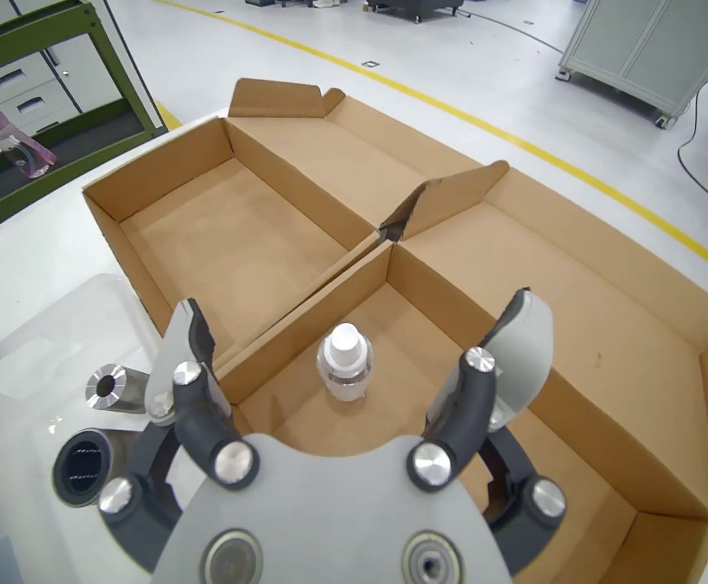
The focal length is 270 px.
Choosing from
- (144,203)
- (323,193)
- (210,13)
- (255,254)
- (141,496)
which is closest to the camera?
(141,496)

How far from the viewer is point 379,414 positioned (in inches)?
9.35

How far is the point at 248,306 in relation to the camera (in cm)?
29.5

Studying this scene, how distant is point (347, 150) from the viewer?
39.0 cm

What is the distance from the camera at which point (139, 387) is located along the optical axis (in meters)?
0.23

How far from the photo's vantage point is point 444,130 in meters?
1.39

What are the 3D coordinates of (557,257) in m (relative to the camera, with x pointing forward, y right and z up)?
(0.301, 0.251, 0.029)

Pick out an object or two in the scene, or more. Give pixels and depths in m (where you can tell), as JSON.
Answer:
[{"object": "threaded metal sleeve", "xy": [83, 470], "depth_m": 0.178}, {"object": "bored steel cylinder", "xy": [112, 388], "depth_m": 0.216}, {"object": "small clear bottle", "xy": [344, 368]}]

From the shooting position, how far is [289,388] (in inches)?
9.93

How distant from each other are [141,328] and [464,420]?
0.709 feet

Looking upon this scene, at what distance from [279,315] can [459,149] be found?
4.744 feet

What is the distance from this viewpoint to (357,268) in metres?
0.24

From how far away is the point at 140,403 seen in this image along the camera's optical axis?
23.1 centimetres

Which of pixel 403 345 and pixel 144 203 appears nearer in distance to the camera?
pixel 403 345

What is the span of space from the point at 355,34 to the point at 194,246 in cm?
280.9

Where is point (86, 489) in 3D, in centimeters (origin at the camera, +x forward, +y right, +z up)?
(16.6, -18.1, -14.5)

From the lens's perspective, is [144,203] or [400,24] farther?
[400,24]

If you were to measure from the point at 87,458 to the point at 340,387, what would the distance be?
0.652 feet
